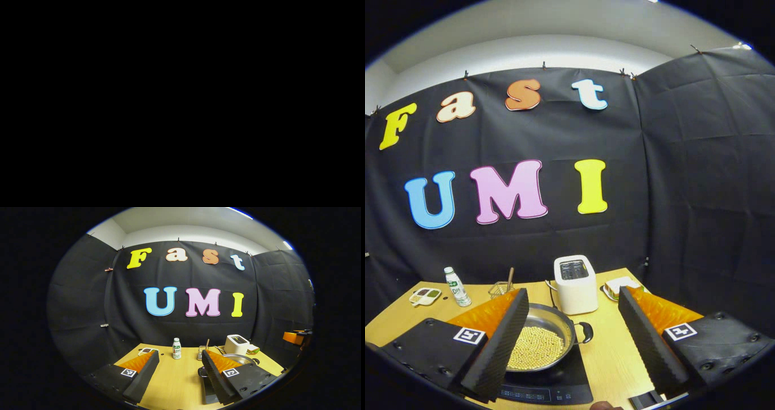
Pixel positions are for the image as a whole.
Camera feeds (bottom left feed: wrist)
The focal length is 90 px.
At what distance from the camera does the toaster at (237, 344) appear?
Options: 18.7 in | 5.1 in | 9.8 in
18.7 in
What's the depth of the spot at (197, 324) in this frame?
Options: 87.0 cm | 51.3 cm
87.0 cm
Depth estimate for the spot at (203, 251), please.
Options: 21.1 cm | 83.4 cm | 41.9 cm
83.4 cm
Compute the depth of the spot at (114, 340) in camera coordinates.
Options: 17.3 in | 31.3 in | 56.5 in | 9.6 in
31.3 in
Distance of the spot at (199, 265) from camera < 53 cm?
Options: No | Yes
No
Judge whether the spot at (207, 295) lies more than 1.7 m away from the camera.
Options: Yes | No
No
